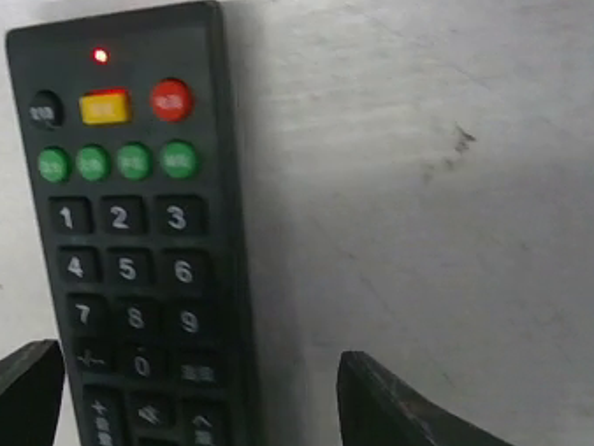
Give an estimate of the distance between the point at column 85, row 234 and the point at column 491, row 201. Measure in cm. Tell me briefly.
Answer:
Best guess: 7.9 cm.
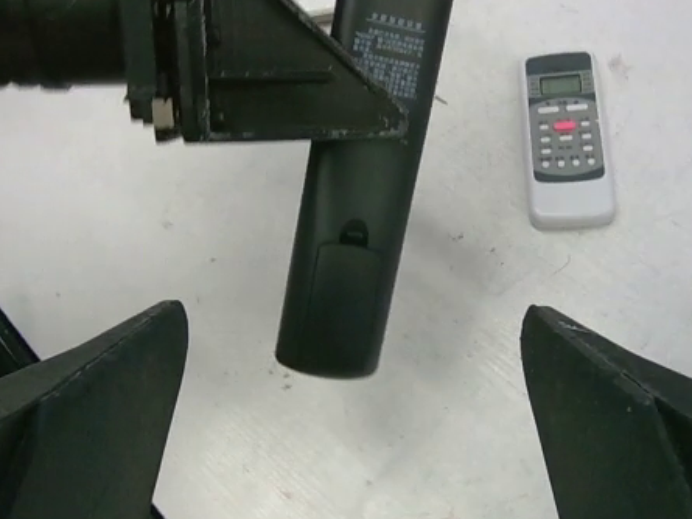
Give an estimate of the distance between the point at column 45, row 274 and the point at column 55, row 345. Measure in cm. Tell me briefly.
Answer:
Best guess: 6.2 cm.
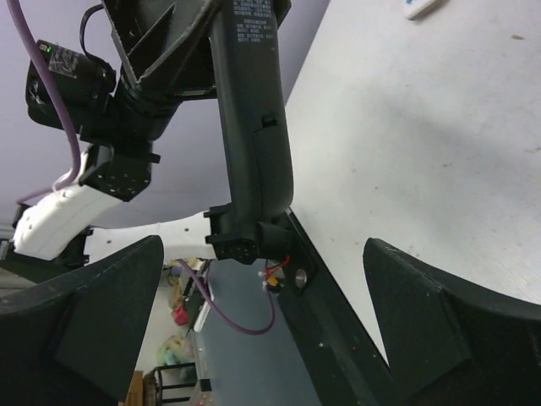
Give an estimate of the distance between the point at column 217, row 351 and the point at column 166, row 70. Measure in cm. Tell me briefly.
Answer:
Best guess: 76.3 cm.
